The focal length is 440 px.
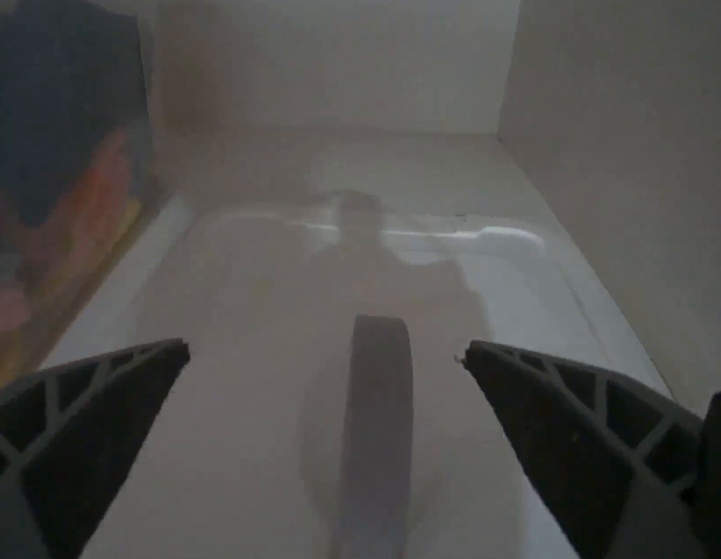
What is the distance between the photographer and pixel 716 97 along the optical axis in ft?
0.655

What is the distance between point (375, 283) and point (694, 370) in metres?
0.189

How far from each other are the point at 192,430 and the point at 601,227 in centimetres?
30.9

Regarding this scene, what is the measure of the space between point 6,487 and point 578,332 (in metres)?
0.274

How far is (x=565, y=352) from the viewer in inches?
9.64

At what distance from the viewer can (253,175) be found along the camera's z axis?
426 mm

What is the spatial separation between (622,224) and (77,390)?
33.0 cm

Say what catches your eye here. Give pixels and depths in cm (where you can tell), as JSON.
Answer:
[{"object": "grey handle", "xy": [377, 436]}, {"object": "lid", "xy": [237, 436], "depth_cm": 19.5}]

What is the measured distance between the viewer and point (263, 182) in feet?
1.368

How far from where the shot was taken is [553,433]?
0.081m

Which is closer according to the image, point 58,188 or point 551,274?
point 58,188

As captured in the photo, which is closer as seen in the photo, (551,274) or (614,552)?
(614,552)

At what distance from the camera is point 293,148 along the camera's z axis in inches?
19.25

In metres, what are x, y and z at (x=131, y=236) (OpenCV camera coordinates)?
(-0.184, -0.032, 0.330)

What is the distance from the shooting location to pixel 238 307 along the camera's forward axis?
260mm

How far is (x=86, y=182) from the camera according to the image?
0.263 metres

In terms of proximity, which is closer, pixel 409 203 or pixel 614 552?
pixel 614 552

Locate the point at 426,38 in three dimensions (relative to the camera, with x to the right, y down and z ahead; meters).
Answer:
(0.084, -0.290, 0.490)
